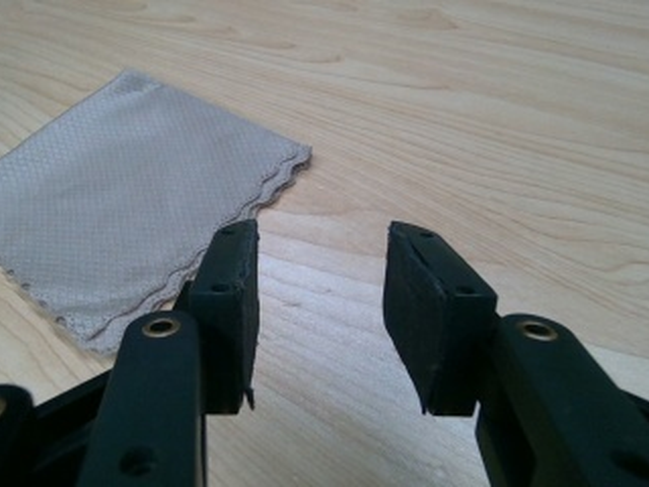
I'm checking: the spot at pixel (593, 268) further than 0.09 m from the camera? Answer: yes
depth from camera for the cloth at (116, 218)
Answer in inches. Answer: 7.5 in
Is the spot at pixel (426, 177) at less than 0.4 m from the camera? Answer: yes
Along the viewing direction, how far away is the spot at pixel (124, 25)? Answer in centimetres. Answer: 30.1 cm
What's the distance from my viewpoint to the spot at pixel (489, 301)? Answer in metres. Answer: 0.072 m
